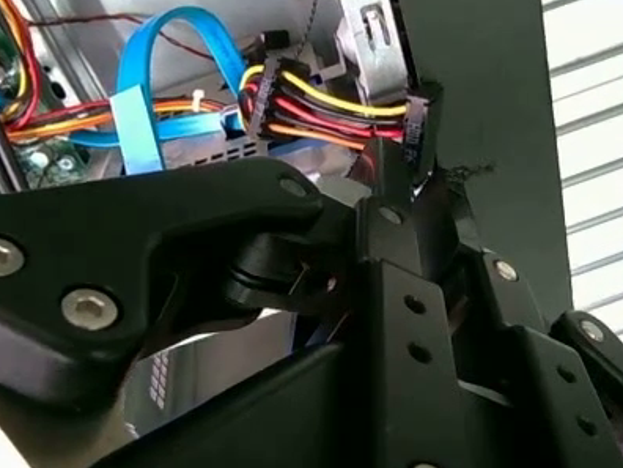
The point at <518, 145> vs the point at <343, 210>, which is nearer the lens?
the point at <343, 210>

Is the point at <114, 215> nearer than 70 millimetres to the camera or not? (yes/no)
no

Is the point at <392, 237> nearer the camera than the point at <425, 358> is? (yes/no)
no

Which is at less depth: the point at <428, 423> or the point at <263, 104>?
the point at <428, 423>

